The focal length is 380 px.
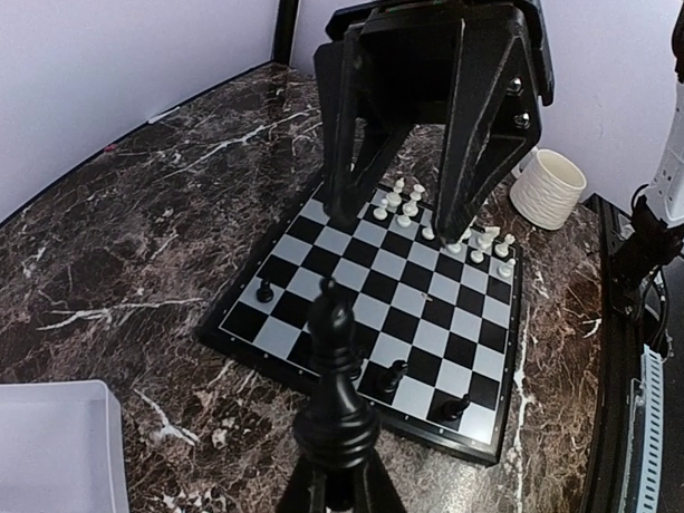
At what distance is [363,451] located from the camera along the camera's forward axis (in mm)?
76

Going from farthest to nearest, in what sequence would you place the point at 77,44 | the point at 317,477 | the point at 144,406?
the point at 77,44 → the point at 144,406 → the point at 317,477

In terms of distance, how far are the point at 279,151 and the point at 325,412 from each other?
1.563 feet

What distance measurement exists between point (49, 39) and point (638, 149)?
3.062ft

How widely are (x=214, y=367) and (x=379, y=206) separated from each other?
24.4 cm

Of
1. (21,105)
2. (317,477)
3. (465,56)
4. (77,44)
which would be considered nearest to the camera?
(317,477)

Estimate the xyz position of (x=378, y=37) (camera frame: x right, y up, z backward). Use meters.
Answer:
(0.016, 0.094, -0.145)

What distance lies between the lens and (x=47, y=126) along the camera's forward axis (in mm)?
372

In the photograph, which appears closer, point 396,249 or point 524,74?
point 524,74

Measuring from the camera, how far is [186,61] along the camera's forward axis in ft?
1.802

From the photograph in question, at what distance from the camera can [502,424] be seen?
29.9 centimetres

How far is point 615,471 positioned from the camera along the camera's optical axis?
11.47 inches

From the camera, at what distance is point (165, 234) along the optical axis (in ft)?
1.253

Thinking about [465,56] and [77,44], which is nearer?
[465,56]

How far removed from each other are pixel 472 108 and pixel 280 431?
26.5cm

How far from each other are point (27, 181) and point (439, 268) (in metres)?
0.528

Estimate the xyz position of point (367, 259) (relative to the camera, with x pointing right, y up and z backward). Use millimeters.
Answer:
(26, -3, -392)

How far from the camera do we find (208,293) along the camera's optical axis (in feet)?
1.141

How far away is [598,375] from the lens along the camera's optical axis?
0.370 metres

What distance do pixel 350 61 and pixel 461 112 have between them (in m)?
0.059

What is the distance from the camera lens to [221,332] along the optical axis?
308mm

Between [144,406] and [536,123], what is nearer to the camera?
[536,123]

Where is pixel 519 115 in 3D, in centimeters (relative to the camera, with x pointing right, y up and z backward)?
(7.4, 5.9, -14.1)
